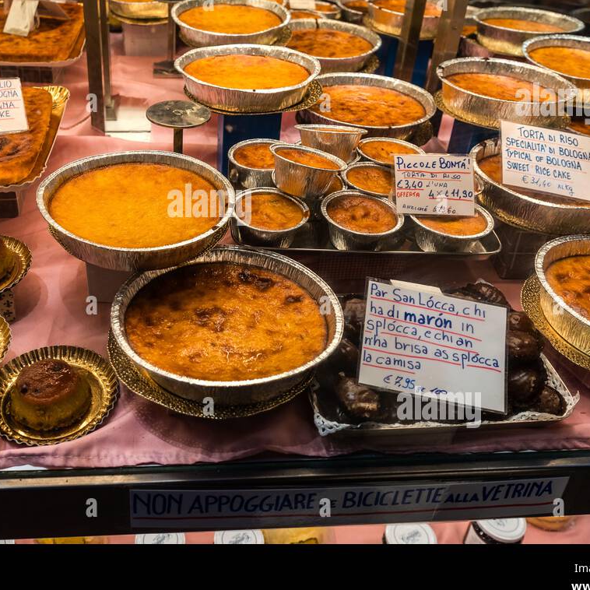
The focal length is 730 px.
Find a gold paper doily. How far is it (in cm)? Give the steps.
Position in the image: (182, 404)
Endpoints: (115, 374), (289, 400)
Apparent span = sqrt((289 - 115)^2 + (400 - 374)^2) = 176 px
Actual span: about 16.2 cm
Distance = focal length * actual span / apparent span = 730 * 16.2 / 176 = 67.2 cm
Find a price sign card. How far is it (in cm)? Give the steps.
Position in the image: (434, 345)
Endpoints: (364, 317), (503, 373)
Apparent span = sqrt((503 - 364)^2 + (373 - 317)^2) = 150 px
Actual span: about 14.1 cm
Distance = focal length * actual span / apparent span = 730 * 14.1 / 150 = 68.6 cm
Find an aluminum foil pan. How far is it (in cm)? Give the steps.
Position in the image: (233, 387)
Endpoints: (118, 348), (341, 314)
Apparent span = sqrt((341 - 118)^2 + (348 - 314)^2) = 226 px
Actual span: about 20.6 cm
Distance = focal length * actual span / apparent span = 730 * 20.6 / 226 = 66.5 cm
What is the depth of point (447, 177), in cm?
86.3
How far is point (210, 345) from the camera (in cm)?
70.4
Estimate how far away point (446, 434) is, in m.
0.686
